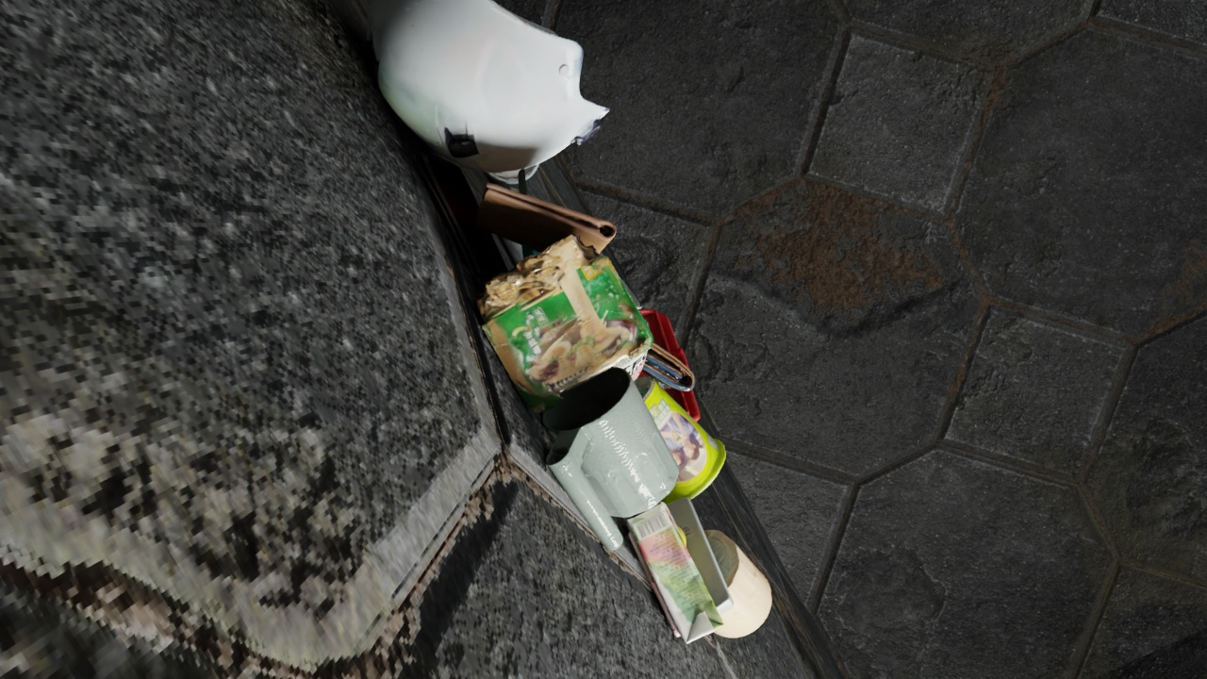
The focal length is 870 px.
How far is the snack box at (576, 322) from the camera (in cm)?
74.6
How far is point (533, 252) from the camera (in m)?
1.086
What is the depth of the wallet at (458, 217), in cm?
79.9
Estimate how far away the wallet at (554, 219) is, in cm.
75.5
